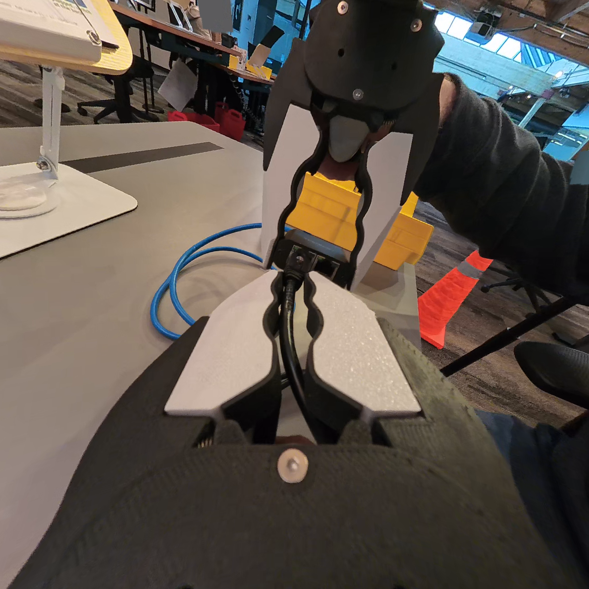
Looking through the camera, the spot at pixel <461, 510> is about 4 centimeters away.
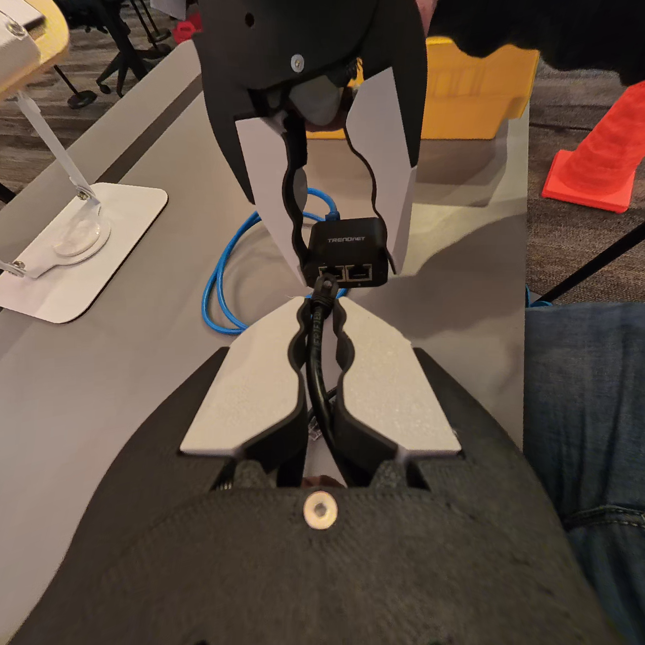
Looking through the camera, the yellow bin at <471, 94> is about 31 centimeters away.
